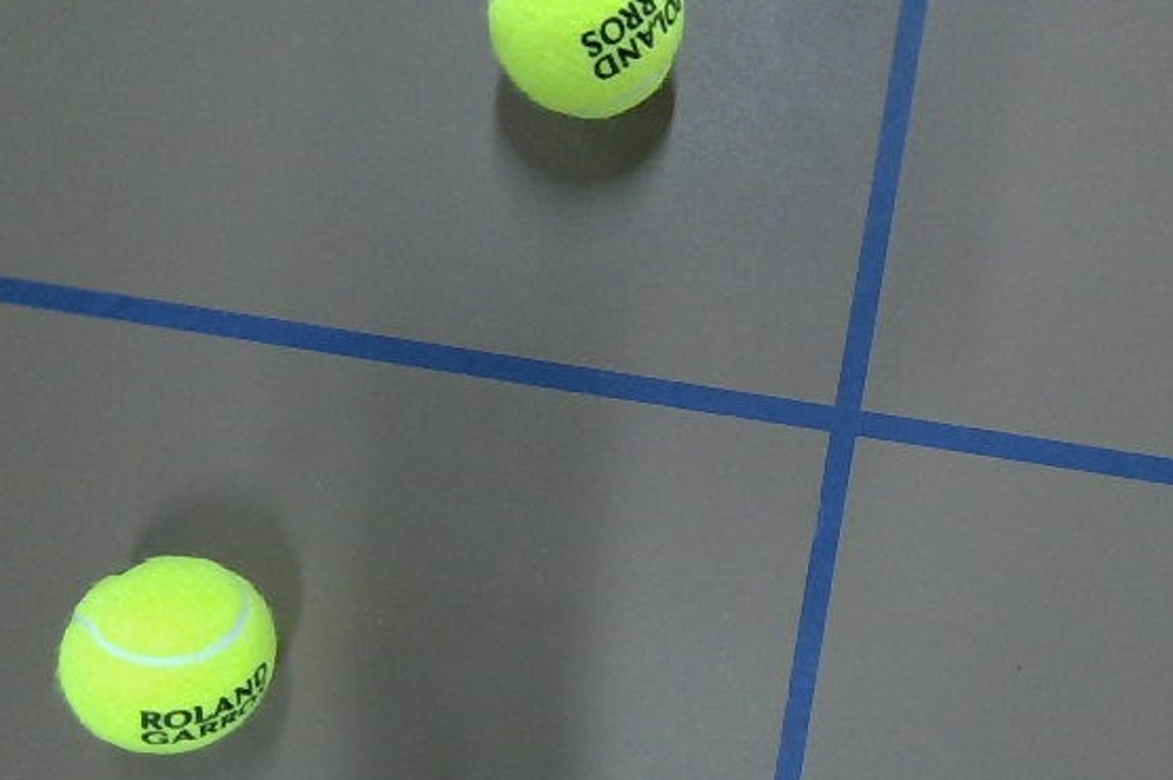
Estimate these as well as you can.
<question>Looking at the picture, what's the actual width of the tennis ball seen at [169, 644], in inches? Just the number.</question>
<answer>2.6</answer>
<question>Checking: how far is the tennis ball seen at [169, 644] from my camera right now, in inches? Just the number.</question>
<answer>12.5</answer>
